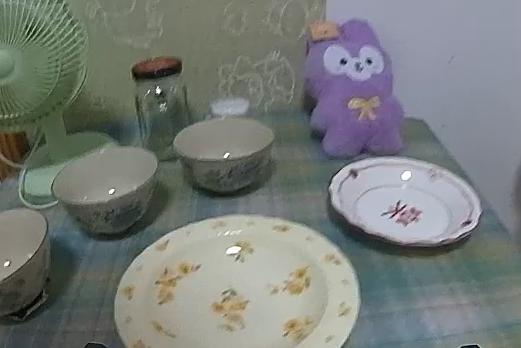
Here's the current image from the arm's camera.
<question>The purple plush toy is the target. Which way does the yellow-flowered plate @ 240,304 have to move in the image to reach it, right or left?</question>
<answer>Right</answer>
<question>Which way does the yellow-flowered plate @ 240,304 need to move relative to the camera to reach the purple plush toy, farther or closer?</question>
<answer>Farther</answer>
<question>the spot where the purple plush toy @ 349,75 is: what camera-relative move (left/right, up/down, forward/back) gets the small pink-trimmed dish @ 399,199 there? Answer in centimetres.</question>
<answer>Left: 4.9 cm, up: 18.2 cm, forward: 6.9 cm</answer>
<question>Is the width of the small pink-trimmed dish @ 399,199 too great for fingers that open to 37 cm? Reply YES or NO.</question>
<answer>NO</answer>
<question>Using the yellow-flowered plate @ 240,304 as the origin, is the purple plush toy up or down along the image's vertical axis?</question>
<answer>Up</answer>
